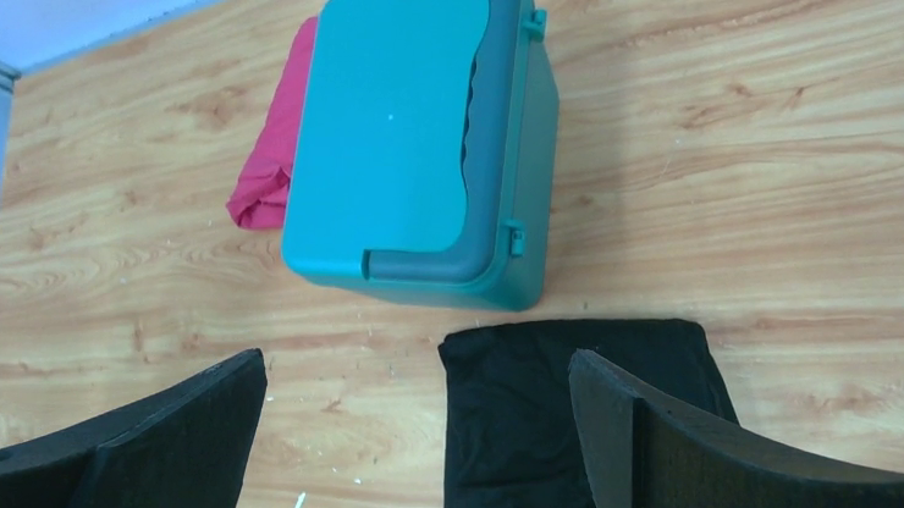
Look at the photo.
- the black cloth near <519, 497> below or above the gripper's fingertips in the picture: below
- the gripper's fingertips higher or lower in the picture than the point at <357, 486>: higher
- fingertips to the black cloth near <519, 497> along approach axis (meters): 0.051
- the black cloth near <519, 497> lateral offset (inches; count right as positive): 2.6
